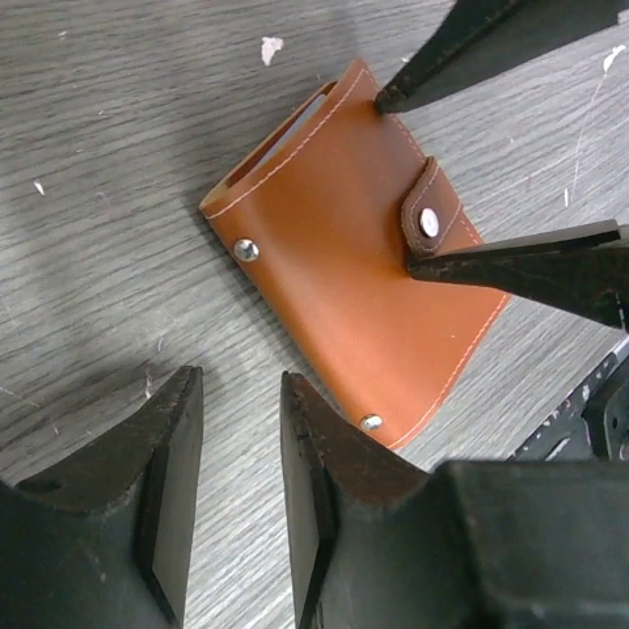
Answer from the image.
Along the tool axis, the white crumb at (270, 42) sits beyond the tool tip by 8.9cm.
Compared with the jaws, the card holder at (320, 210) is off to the right.
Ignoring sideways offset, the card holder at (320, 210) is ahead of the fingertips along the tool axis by 4.4cm.
